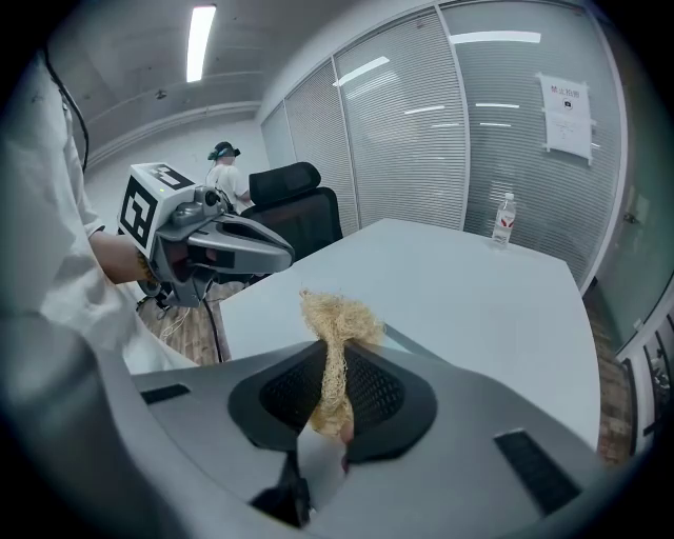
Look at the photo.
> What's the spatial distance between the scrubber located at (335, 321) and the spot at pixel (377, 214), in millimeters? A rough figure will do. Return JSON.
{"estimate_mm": 1526}
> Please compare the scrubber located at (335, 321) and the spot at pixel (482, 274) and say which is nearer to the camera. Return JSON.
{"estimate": "scrubber located at (335, 321)"}
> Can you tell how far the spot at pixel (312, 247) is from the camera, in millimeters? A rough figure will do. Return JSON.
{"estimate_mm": 768}
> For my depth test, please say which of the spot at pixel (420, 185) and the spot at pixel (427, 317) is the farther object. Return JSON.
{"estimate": "spot at pixel (420, 185)"}
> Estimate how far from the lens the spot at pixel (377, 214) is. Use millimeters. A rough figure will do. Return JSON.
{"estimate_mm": 1487}
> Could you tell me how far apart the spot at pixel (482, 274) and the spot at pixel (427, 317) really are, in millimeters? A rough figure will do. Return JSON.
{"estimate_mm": 260}
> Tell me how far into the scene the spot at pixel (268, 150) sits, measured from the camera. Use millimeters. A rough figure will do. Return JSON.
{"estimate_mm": 2317}
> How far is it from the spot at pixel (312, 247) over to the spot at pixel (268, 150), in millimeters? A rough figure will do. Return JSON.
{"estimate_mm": 2750}
